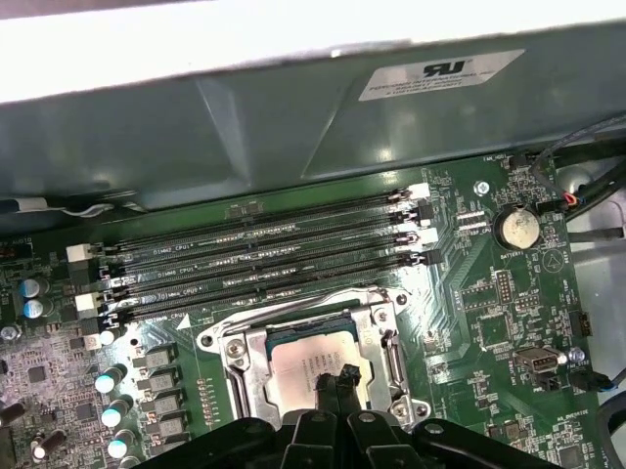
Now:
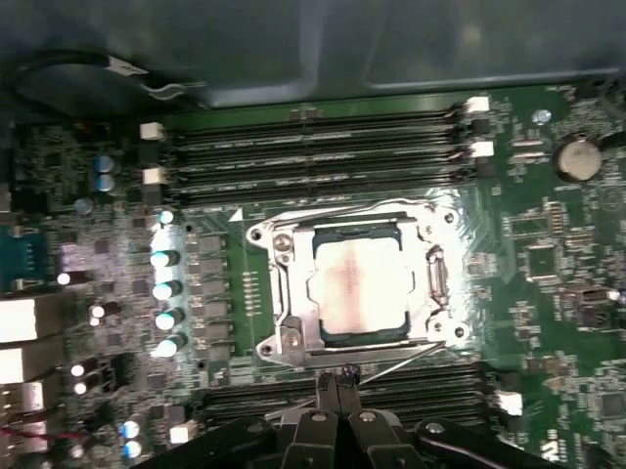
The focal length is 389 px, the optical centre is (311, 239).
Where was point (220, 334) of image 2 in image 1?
hidden
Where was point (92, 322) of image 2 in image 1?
[35, 457]
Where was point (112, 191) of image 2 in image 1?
[43, 314]
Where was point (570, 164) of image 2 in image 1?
[512, 234]
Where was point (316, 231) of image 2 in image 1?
[268, 330]
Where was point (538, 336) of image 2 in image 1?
[496, 403]
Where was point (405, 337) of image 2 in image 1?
hidden
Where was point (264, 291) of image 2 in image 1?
[221, 398]
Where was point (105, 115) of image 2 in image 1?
[25, 231]
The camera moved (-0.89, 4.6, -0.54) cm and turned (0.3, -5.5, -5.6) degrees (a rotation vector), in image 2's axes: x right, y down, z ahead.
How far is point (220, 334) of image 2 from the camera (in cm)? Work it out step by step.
Match in image 1: hidden, so can't triangulate
Depth by eye: about 18.2 cm
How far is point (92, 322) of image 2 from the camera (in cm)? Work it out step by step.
Match in image 1: (35, 457)
Lens distortion: small
Corrected for the turn = (35, 457) rotated by (-0.3, 5.5, 5.6) degrees = (69, 421)
Shift in y = 421 - 322 = 99 px
Pixels from centre = 421 - 239 = 182 px
Depth = (focal length * move down - pixels from centre * move ahead) / shift = (389 * 4.6 - 182 * (-0.54)) / 99 = (1789.4 - (-98.28)) / 99 = 1887.68 / 99 = 19.1 cm
